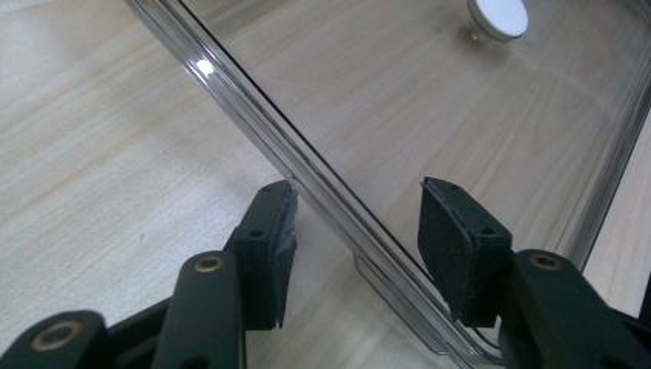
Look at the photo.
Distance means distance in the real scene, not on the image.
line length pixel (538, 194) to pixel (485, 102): 52 millimetres
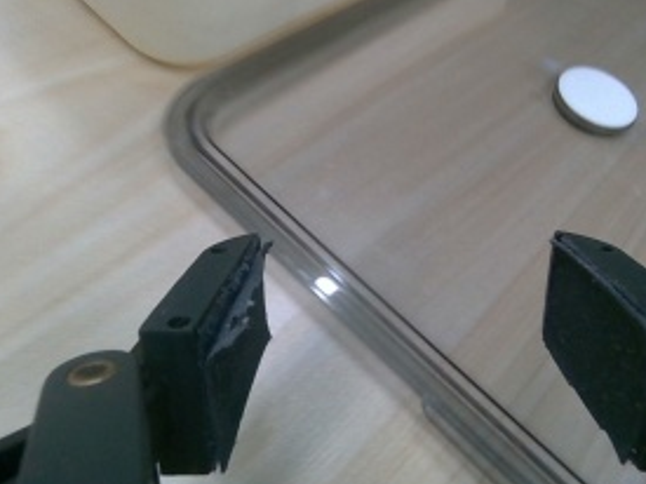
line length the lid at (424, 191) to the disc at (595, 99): 96 millimetres
